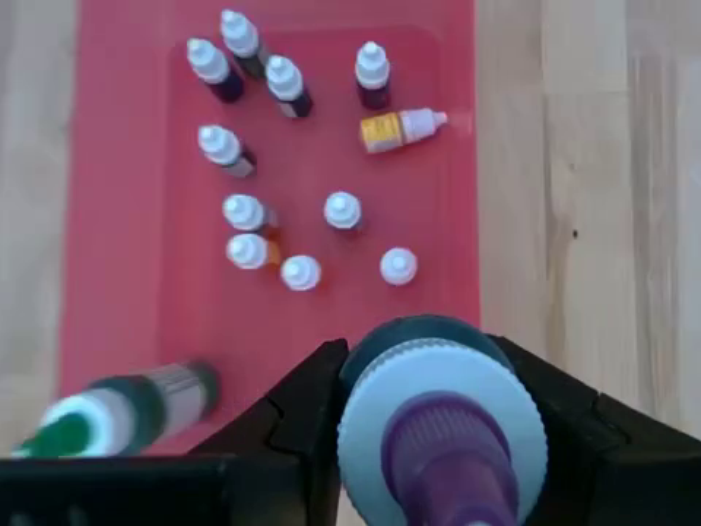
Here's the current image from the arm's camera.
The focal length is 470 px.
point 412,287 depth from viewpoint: 10.2 in.
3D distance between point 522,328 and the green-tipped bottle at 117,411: 7.8 in.
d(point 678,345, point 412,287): 5.7 in.
